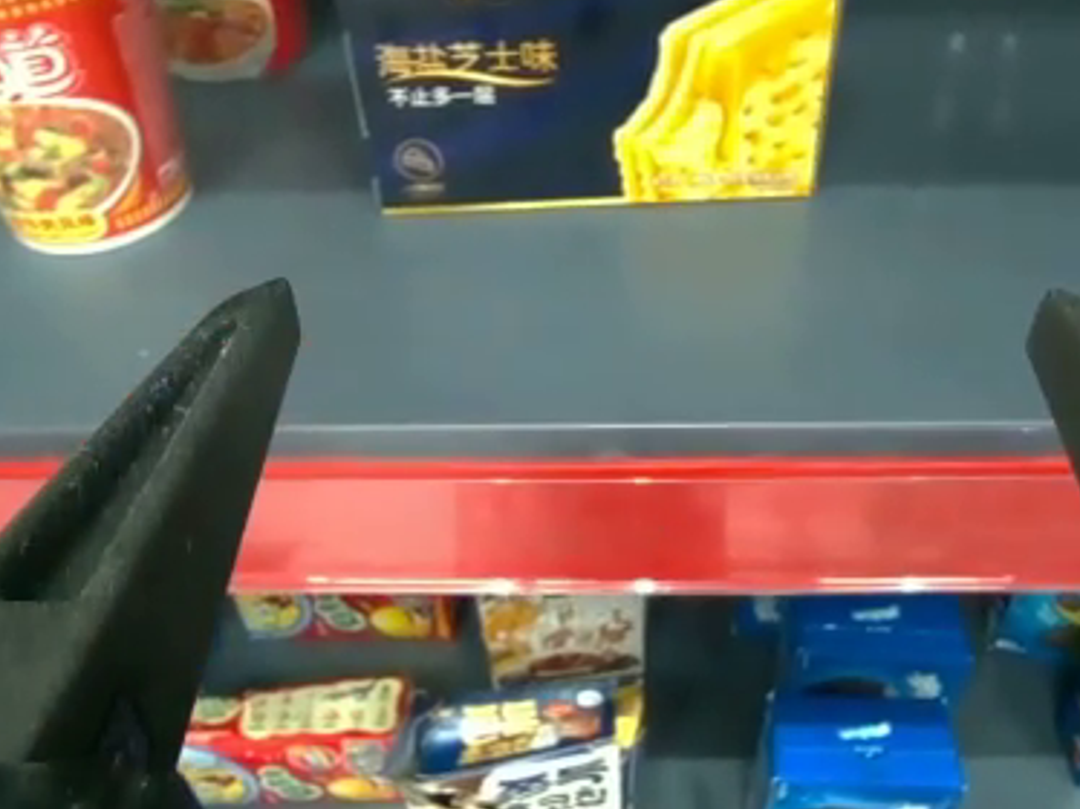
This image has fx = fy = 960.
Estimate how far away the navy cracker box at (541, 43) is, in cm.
29.1
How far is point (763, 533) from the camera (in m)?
0.254
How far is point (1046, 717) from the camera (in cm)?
59.1
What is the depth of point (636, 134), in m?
0.310
